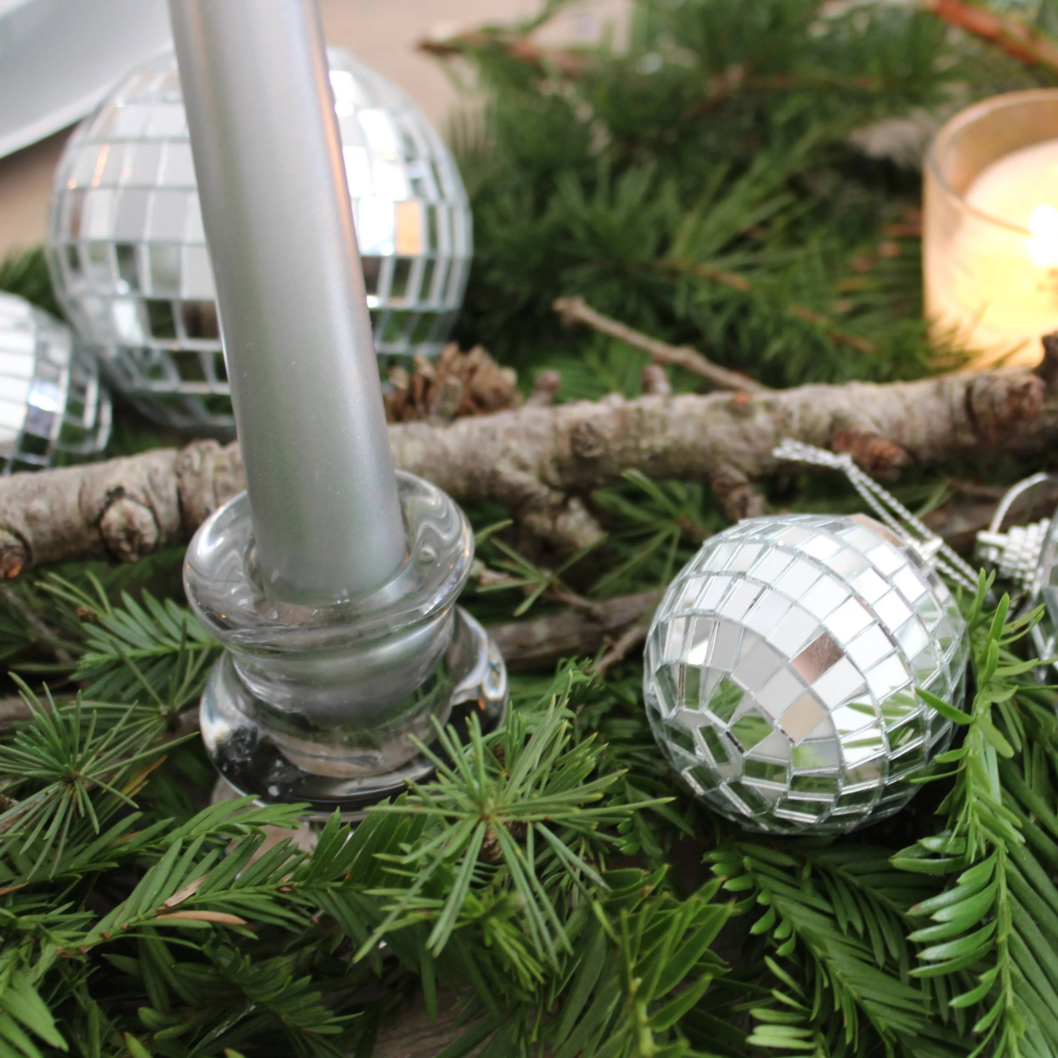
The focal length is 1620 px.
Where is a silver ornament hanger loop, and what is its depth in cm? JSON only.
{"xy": [886, 509], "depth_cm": 28.3}
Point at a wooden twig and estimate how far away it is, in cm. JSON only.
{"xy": [655, 346], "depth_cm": 30.8}
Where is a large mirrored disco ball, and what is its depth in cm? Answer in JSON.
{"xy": [168, 253], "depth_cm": 29.7}
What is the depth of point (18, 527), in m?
0.26
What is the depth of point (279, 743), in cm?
23.3
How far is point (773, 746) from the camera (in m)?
0.22
